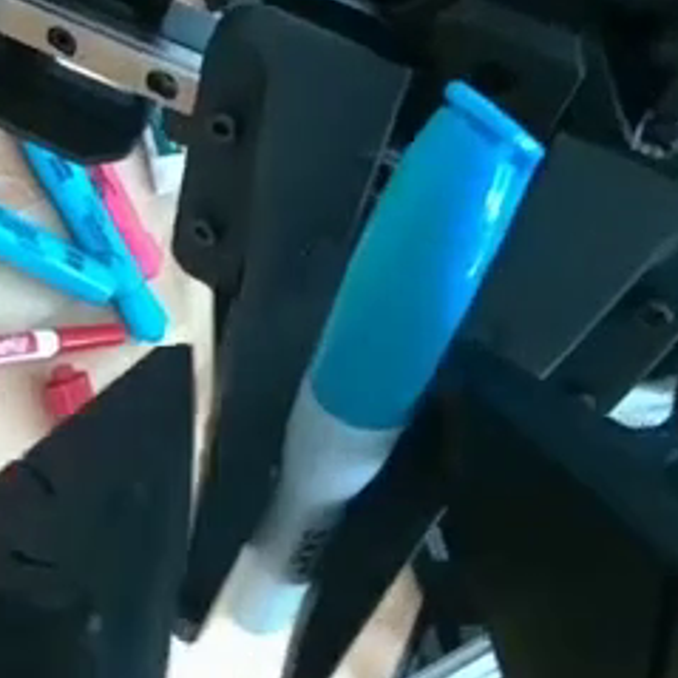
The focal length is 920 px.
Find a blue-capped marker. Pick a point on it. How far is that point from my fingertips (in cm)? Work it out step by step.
Where the fingertips would meet: pixel (323, 390), depth ≈ 11.0 cm
Blue-capped marker: pixel (449, 202), depth ≈ 8.7 cm
Ahead = object depth - fingertip depth = 8.7 - 11.0 = -2.3 cm
Right of the fingertips ≈ 1.0 cm
Down from the fingertips ≈ -2.2 cm
Distance = √(ahead² + right² + down²) = √((-2.3)² + 1.0² + (-2.2)²) = 3.3 cm
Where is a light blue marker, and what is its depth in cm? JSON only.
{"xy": [72, 191], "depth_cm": 38.8}
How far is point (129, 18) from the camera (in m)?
0.164
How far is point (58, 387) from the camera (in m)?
0.362
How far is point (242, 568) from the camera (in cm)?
11.0
